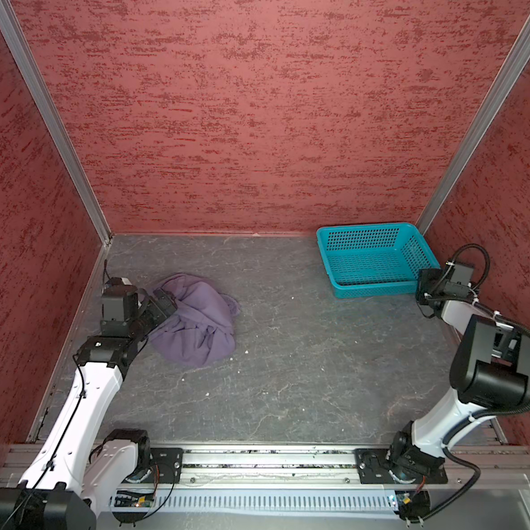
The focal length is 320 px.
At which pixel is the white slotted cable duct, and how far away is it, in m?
(383, 502), 0.715 m
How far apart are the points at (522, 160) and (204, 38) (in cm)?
82.7
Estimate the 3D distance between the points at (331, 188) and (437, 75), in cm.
40.6
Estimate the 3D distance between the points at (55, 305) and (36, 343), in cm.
12.3
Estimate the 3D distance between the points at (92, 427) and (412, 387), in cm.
79.7
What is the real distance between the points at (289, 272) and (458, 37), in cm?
75.8
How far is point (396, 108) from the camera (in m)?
0.897
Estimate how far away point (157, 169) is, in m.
1.043
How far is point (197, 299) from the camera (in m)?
0.931
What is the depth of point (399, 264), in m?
1.147
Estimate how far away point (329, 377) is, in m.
0.899
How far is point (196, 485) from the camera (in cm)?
73.5
